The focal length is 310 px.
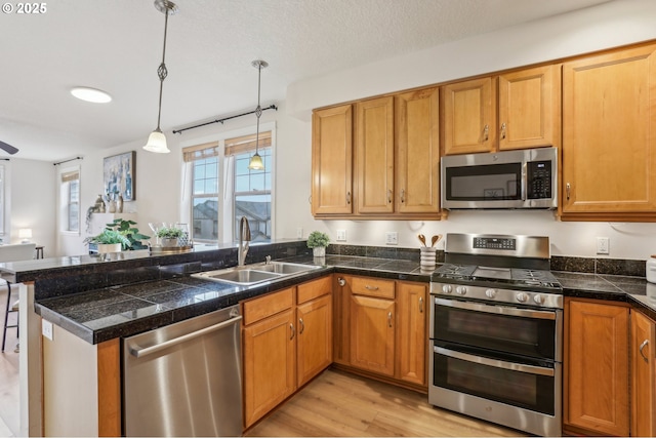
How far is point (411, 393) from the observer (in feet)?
7.62

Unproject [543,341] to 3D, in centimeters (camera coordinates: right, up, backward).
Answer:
(129, -73, -183)

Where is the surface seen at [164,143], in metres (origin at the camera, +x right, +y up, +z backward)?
(-1.12, 0.52, -2.09)

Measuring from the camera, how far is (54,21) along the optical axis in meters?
2.11

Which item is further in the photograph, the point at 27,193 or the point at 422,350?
the point at 27,193

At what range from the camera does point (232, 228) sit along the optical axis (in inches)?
163

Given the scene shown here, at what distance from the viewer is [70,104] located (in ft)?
12.2

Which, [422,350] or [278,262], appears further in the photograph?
[278,262]

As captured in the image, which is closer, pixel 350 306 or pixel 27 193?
pixel 350 306

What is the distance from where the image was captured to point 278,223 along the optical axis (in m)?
3.69

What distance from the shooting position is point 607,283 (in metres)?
1.90

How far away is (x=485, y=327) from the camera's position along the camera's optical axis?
1.98m

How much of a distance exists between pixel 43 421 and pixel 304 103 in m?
2.89

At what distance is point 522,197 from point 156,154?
5.15m

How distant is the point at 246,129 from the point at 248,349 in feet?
9.53

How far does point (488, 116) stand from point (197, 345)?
2.43 meters

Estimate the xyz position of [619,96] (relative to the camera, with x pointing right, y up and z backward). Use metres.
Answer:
(1.84, 0.77, -1.93)

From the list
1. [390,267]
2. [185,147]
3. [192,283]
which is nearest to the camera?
[192,283]

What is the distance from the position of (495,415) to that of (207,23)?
325cm

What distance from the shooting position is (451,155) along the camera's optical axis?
2416mm

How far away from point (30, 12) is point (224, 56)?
1.24m

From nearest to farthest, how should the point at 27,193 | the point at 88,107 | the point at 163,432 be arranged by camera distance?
the point at 163,432 < the point at 88,107 < the point at 27,193

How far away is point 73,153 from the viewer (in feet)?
20.9
